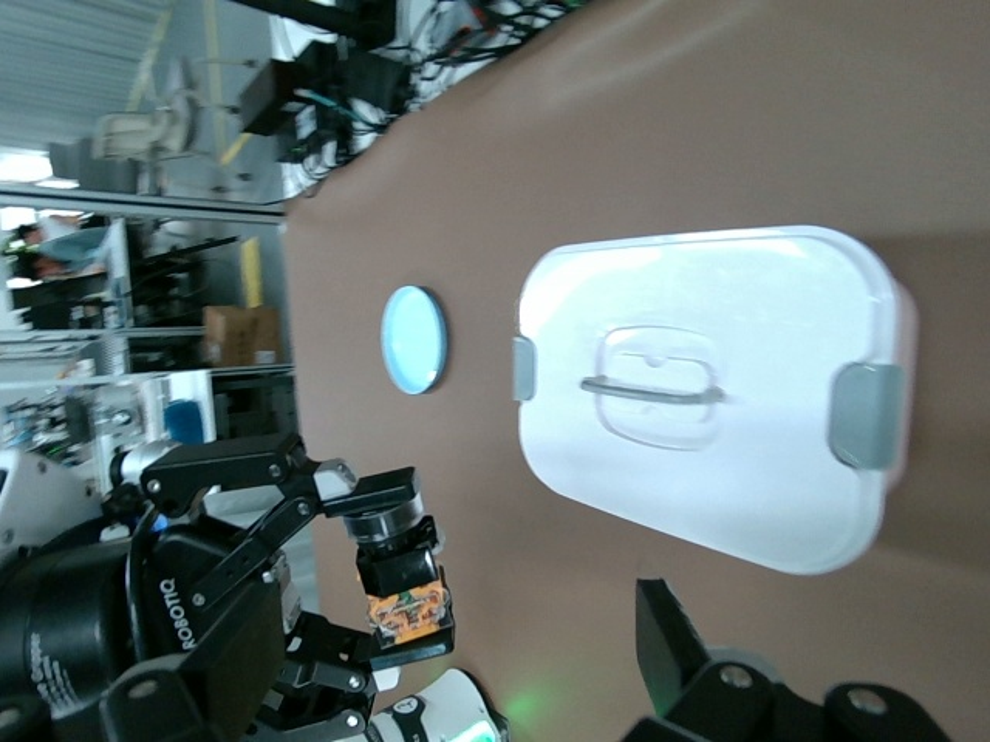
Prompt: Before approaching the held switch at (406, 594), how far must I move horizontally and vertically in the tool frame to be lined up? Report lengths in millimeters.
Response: Go 30 millimeters to the left and 52 millimeters down.

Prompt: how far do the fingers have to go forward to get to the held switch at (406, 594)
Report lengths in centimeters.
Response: 10.0 centimeters more.

